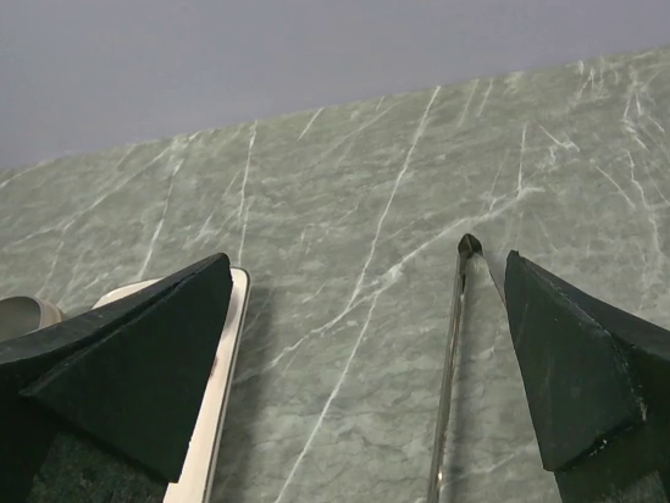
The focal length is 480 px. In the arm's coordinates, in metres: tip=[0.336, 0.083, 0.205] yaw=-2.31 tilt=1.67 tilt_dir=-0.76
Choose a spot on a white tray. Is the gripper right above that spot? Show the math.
White tray: pixel (194, 485)
Where the gripper would land: (465, 469)
Error right in the picture ≈ -0.162 m
Error up in the picture ≈ -0.006 m
Picture right, in the arm's axes = (cos(yaw), sin(yaw)) = (cos(-2.31), sin(-2.31)) = (-0.674, -0.739)
Picture up, in the arm's axes = (-sin(yaw), cos(yaw)) = (0.739, -0.674)
Move = error right · picture right + error up · picture up = -0.162 · (-0.674, -0.739) + (-0.006) · (0.739, -0.674) = (0.105, 0.124) m
Target = tip + move = (0.336, 0.083) + (0.105, 0.124) = (0.441, 0.207) m
Length of the move = √(0.105² + 0.124²) = 0.162 m
Lined up (within 0.02 m)? 0.162 ≥ 0.02, so no
